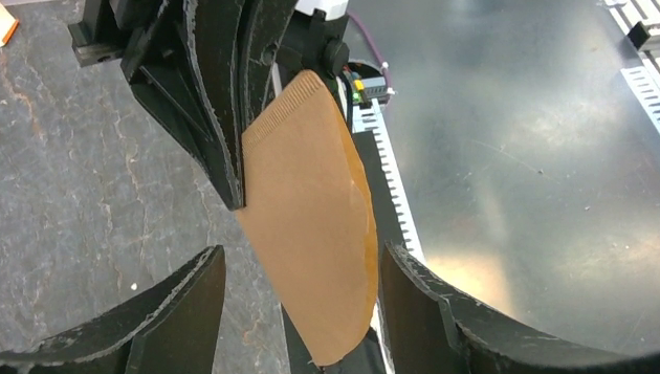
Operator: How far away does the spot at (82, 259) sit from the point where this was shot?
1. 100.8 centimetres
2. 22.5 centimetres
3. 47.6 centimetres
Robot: 3.
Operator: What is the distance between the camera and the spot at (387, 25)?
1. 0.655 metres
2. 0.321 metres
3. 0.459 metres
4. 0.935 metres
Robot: 1.
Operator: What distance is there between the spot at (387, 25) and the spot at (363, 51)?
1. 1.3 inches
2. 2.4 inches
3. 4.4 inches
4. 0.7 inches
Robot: 2.
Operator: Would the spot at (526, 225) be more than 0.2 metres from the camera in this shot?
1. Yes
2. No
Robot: 1.
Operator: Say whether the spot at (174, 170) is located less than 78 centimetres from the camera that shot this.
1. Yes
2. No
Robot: 1.
